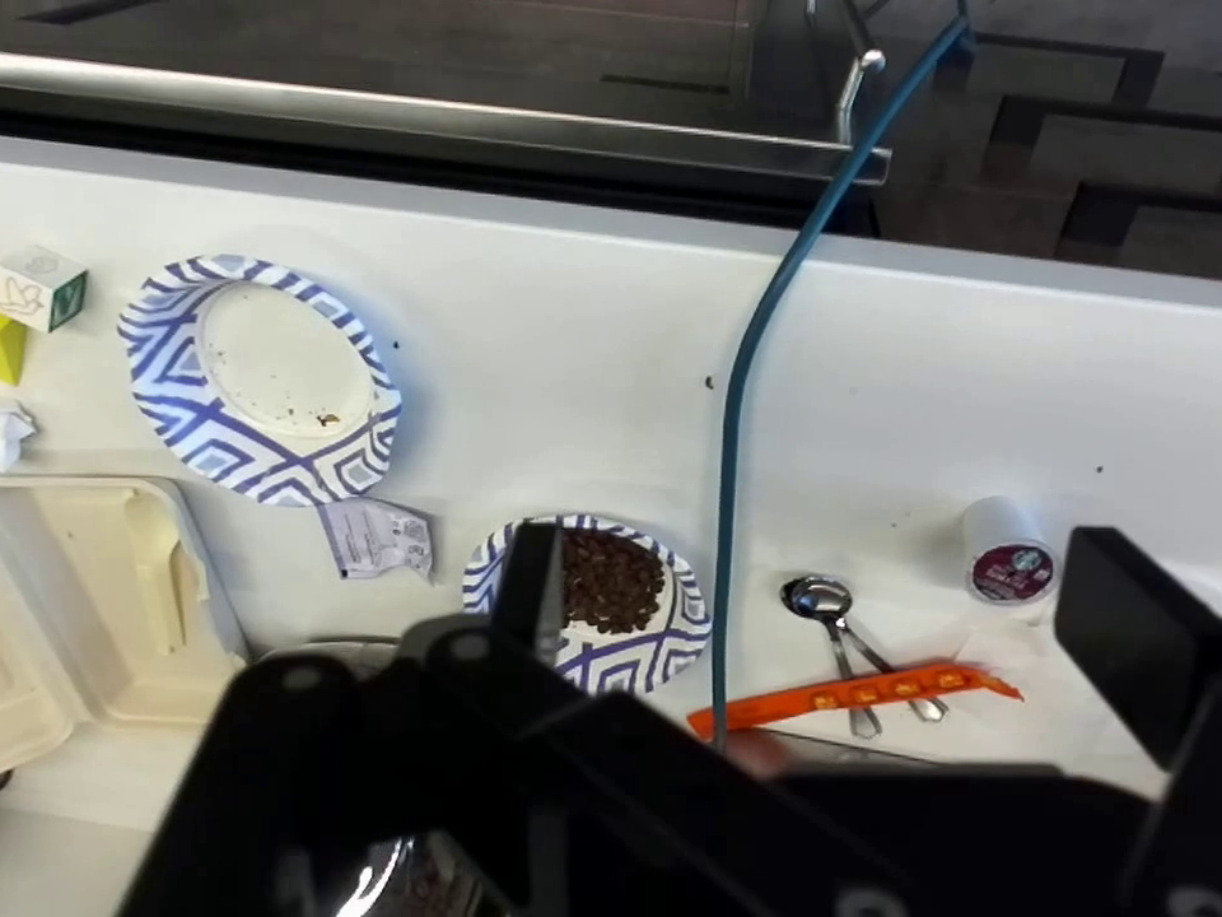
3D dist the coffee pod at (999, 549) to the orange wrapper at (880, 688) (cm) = 15.2
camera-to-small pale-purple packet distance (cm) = 58.9
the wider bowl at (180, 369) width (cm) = 14.9
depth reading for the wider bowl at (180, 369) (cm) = 51.8
